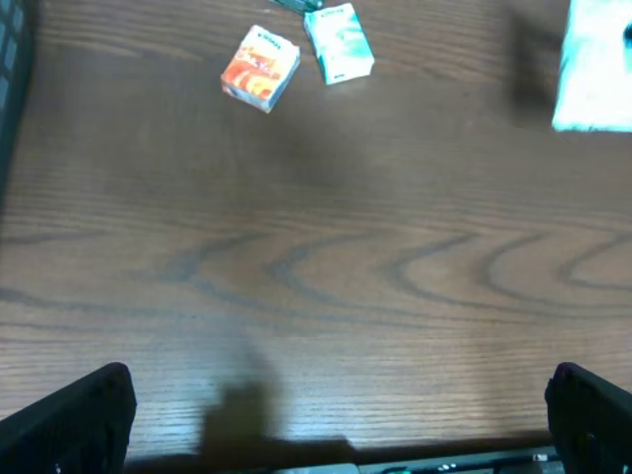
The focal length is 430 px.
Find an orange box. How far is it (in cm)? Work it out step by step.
Position in the image: (263, 63)
Edges: (236, 54), (286, 84)
Apparent size = sqrt((286 - 236)^2 + (84 - 54)^2) = 58 px
Physical size ≈ 5.6 cm
Depth = focal length * physical size / apparent size = 430 * 5.6 / 58 = 41.5 cm
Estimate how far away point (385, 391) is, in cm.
40.2
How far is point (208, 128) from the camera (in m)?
0.423
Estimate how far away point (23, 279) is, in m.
0.365
